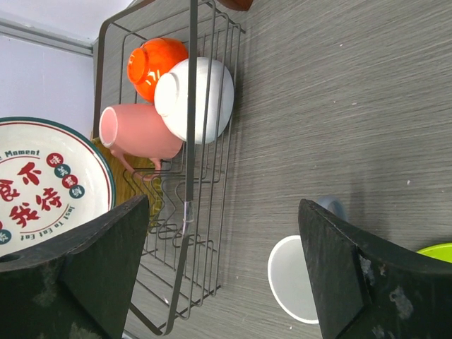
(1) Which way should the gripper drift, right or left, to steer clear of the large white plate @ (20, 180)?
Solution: right
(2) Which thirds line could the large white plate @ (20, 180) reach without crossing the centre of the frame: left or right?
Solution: left
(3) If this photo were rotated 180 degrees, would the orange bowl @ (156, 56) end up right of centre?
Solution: yes
